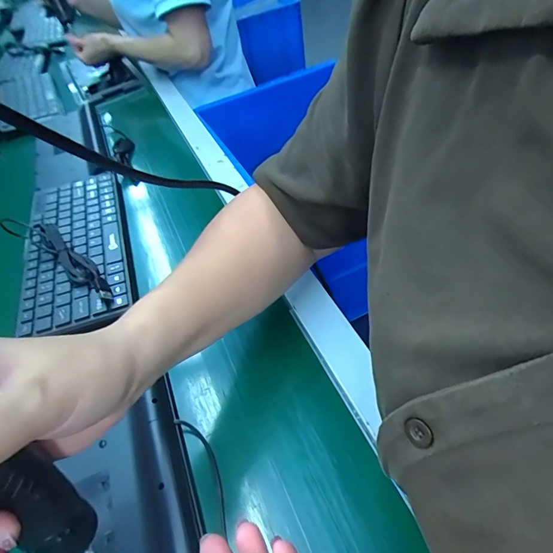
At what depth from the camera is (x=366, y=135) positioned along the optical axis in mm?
237

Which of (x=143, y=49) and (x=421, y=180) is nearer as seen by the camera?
(x=421, y=180)

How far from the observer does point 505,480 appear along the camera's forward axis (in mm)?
160

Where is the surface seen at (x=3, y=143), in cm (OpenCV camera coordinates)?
(-53.4, -25.9, 78.3)

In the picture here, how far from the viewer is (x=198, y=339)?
28.5 cm

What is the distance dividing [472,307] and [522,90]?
87 millimetres

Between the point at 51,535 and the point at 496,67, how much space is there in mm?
300

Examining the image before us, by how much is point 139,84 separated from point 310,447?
2.798 feet

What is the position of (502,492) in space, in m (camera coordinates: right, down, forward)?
(0.091, 0.087, 0.162)

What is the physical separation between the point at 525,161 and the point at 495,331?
2.62 inches

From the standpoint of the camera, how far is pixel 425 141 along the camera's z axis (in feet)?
0.63

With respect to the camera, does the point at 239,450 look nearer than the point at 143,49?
Yes

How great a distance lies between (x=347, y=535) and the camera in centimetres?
27.8

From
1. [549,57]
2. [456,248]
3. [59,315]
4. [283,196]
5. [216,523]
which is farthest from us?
[59,315]

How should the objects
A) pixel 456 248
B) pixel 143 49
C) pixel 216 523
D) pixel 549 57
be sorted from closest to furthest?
1. pixel 549 57
2. pixel 456 248
3. pixel 216 523
4. pixel 143 49

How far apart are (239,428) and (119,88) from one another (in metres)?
0.79

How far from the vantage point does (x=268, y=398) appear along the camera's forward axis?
0.42 metres

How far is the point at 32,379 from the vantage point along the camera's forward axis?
0.592 feet

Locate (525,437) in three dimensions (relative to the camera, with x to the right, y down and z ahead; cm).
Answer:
(9.3, 6.0, 14.9)

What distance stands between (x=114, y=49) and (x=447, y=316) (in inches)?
37.62

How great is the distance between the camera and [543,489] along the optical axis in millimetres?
151

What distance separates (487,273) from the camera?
0.17 metres

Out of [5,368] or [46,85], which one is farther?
[46,85]
